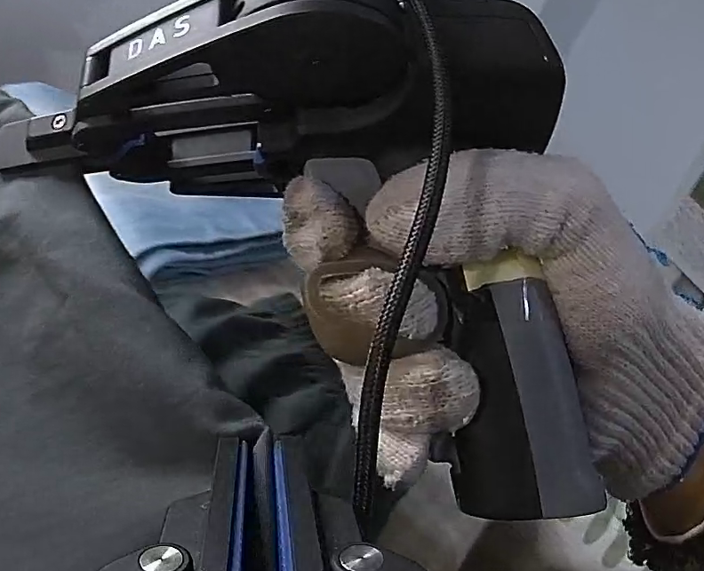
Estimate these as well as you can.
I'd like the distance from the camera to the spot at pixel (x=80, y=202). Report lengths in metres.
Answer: 0.160
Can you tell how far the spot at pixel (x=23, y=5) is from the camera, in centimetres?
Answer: 43.4
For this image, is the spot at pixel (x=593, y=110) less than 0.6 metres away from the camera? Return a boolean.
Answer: False
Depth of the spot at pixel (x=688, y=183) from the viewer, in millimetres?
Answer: 1133
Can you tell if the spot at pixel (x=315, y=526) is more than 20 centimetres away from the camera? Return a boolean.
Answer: False
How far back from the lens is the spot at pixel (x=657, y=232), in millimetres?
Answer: 1227
